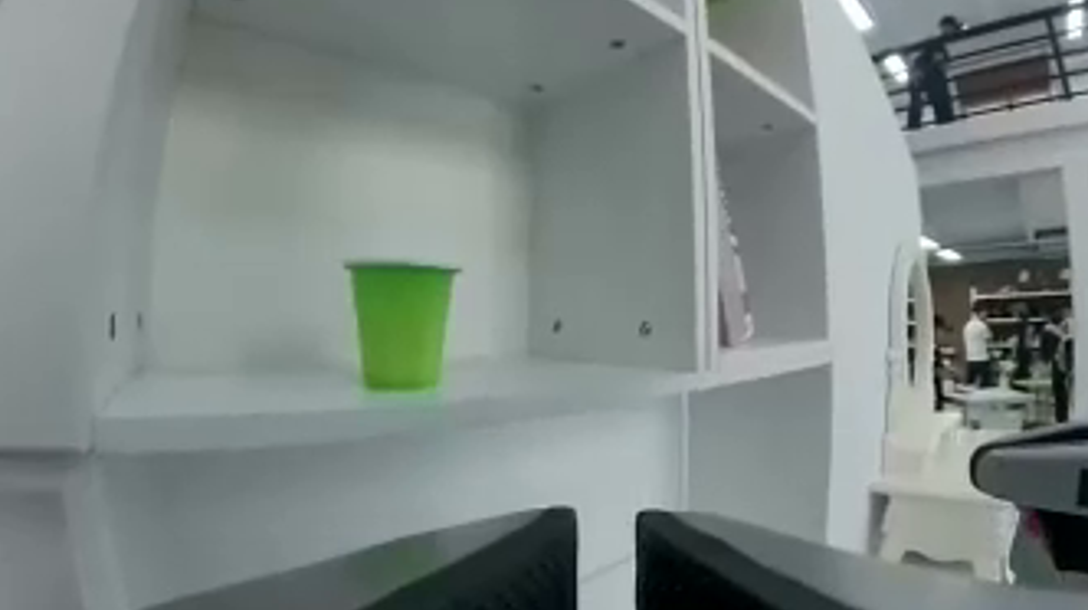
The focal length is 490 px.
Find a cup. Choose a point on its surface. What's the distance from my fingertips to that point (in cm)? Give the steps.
Where the fingertips would meet: at (632, 498), depth ≈ 11.0 cm
Cup: at (404, 323), depth ≈ 27.8 cm
Forward = object depth - fingertip depth = 27.8 - 11.0 = 16.8 cm
Right of the fingertips ≈ -12.1 cm
Down from the fingertips ≈ -2.3 cm
Straight-line distance = sqrt(forward^2 + right^2 + down^2) = sqrt(16.8^2 + (-12.1)^2 + (-2.3)^2) = 20.8 cm
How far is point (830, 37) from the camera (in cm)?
145.6
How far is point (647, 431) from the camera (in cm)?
70.7
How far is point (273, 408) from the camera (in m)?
0.20
